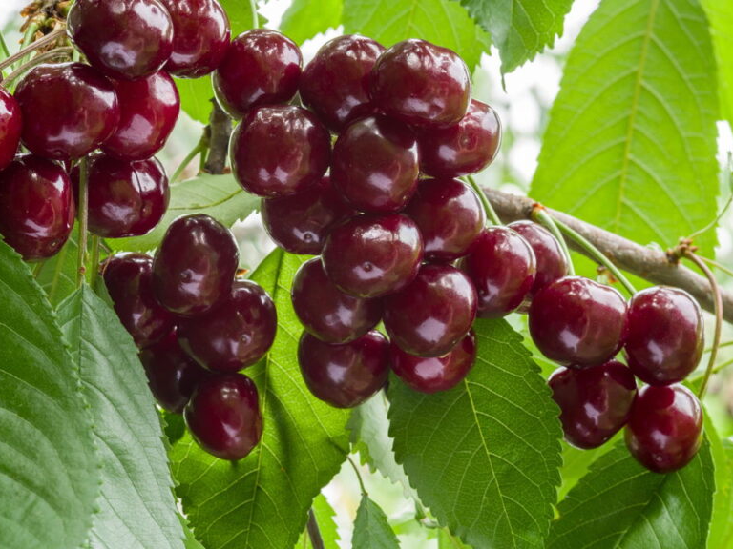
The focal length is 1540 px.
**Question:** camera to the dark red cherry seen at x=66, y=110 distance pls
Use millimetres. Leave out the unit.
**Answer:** 353

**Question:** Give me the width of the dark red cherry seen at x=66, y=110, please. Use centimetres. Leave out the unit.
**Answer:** 2.2

